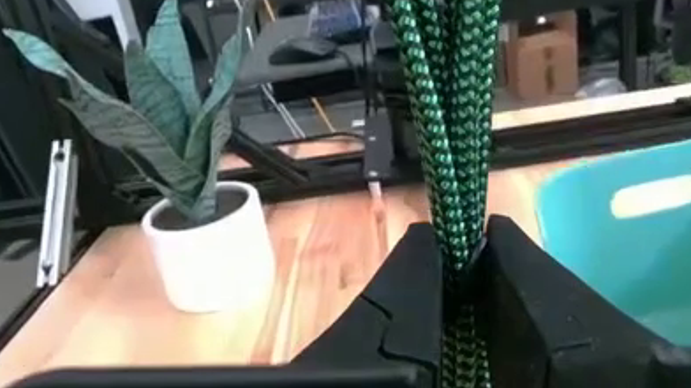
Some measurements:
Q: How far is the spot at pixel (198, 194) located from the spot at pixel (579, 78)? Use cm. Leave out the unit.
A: 307.8
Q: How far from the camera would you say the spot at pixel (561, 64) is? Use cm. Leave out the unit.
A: 302.1
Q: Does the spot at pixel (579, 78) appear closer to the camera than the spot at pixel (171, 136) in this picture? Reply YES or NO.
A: NO
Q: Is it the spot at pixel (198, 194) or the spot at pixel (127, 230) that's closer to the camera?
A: spot at pixel (198, 194)
